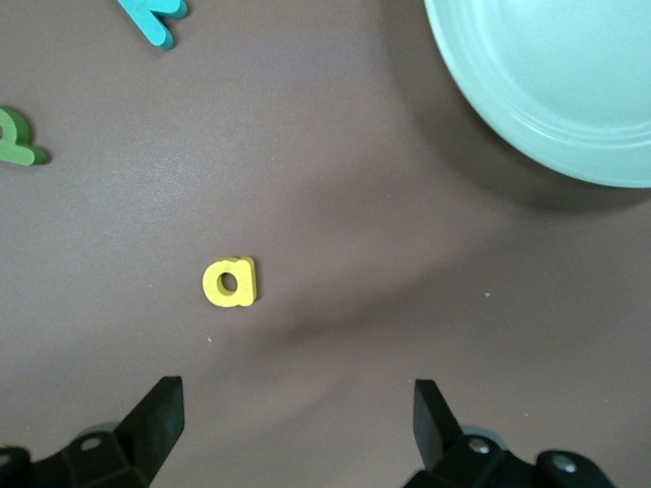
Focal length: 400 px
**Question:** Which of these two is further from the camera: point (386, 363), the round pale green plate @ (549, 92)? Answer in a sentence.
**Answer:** Point (386, 363), it's more distant.

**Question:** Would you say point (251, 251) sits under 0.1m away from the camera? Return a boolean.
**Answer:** False

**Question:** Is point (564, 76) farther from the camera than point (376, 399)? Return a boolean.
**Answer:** False

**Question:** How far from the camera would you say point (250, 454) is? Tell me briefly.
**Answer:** Depth: 0.22m.

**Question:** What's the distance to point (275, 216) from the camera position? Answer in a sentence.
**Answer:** Point (275, 216) sits about 0.20m away.

